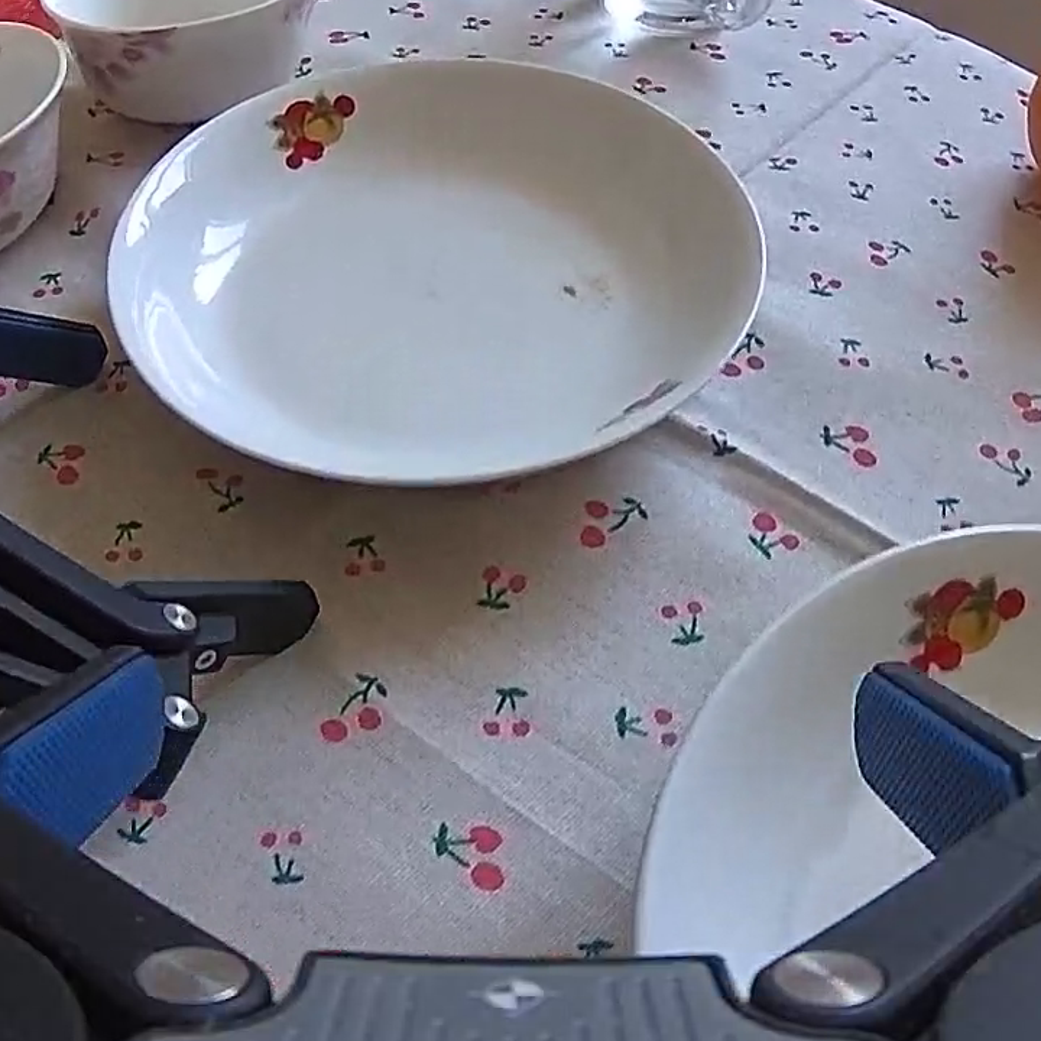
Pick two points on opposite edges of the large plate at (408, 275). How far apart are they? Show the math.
Actual span ≈ 17.6 cm
Edge pixels: (109, 271), (762, 271)
Span in pixels = 762 - 109 = 653 px
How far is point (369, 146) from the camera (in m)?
0.350
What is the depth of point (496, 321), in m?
0.312
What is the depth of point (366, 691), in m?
0.231
